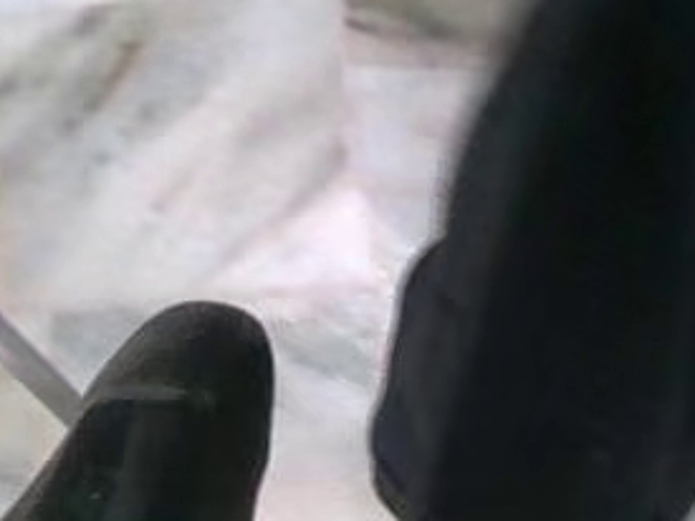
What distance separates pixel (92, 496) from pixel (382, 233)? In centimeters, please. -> 79.9 centimeters
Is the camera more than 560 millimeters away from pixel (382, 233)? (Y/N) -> Y
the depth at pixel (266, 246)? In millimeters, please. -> 872 millimeters
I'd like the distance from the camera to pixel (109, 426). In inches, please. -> 2.9 inches
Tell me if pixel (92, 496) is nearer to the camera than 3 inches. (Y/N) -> Y
